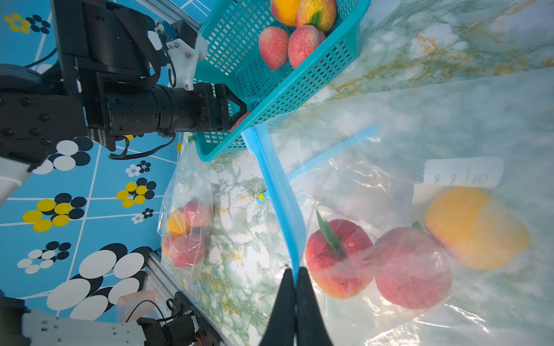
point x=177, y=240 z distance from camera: 44.2 centimeters
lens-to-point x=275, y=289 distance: 35.5 centimeters
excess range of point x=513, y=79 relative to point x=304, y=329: 15.3 centimeters
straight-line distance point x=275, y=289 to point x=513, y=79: 43.0 centimeters
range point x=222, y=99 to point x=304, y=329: 30.1 centimeters
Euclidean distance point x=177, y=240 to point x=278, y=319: 46.6 centimeters
